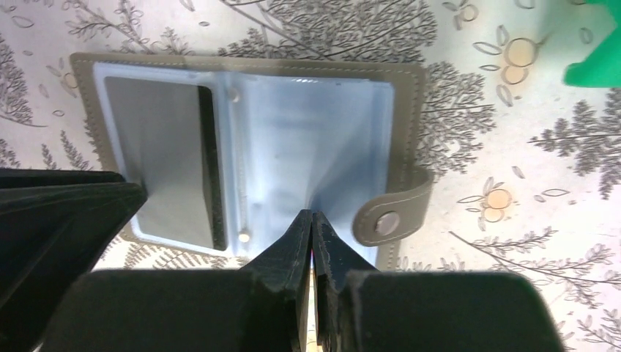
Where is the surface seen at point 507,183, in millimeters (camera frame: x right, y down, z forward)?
(83, 2, 135)

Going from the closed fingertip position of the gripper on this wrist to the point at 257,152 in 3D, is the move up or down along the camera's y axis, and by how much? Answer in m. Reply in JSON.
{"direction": "up", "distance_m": 0.031}

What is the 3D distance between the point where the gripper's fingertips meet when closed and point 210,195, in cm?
5.2

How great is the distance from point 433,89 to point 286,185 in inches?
3.04

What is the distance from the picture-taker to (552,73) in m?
0.118

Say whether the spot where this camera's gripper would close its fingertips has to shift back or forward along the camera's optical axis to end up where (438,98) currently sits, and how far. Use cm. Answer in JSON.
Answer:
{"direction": "back", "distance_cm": 2.1}

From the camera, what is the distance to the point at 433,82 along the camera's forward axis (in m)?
0.126

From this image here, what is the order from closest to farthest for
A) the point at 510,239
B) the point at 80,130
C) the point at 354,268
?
the point at 354,268 < the point at 510,239 < the point at 80,130

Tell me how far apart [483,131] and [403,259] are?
7.1 centimetres

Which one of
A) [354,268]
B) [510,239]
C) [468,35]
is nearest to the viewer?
[354,268]

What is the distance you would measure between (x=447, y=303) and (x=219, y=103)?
13.2cm

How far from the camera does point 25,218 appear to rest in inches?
4.41

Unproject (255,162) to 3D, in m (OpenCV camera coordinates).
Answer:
(-0.028, -0.008, 0.152)

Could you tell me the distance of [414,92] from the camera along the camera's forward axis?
0.420ft

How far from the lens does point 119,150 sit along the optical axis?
0.529ft

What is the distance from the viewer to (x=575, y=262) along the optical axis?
14.2 centimetres

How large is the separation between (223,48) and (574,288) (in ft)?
0.639

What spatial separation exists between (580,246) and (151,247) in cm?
22.1

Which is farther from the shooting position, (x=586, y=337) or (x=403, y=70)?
(x=586, y=337)

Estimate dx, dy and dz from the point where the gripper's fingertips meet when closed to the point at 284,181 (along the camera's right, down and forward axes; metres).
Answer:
(-0.013, -0.017, 0.003)

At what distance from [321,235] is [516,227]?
0.094 meters

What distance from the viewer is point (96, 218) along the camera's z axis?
13.8cm

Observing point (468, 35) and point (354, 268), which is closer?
point (354, 268)

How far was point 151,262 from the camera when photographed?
194 mm

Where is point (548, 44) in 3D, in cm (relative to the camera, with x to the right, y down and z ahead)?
(8.6, -4.9, 11.4)

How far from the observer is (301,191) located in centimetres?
15.3

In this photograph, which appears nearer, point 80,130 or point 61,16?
point 61,16
